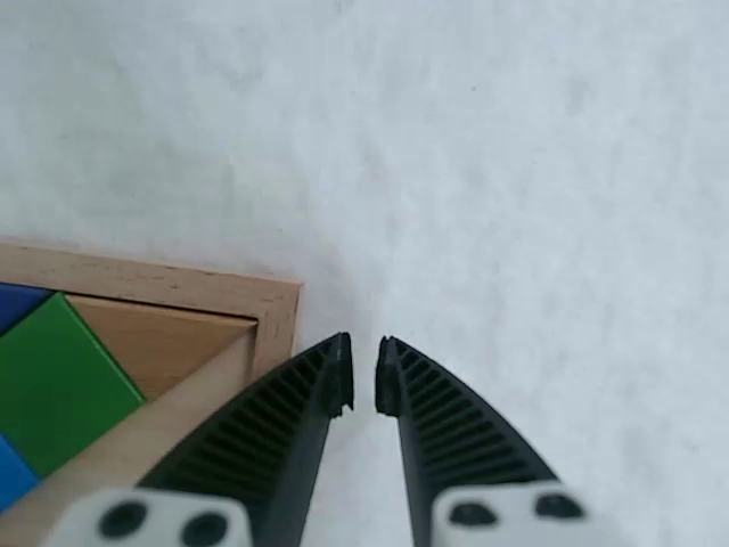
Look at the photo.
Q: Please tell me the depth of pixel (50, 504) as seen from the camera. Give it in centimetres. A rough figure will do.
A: 14 cm
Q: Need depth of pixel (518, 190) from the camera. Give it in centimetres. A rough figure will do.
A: 14 cm
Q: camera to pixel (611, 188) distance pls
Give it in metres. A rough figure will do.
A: 0.14 m
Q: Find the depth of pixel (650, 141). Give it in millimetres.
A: 138 mm
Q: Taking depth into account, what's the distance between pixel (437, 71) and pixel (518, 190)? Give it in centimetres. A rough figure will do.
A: 4 cm
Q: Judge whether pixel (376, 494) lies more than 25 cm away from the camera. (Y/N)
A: N
